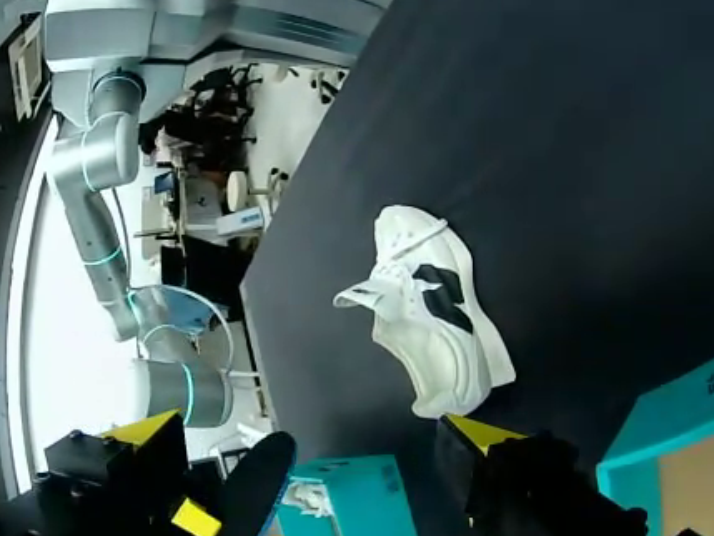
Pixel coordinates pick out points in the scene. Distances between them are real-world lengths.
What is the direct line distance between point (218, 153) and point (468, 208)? about 368.7 centimetres
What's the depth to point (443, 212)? about 45.7 centimetres
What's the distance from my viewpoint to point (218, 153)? about 350.9 centimetres
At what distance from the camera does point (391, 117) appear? about 52.7 centimetres
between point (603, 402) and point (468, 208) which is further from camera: point (468, 208)
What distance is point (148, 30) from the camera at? about 46.3 centimetres
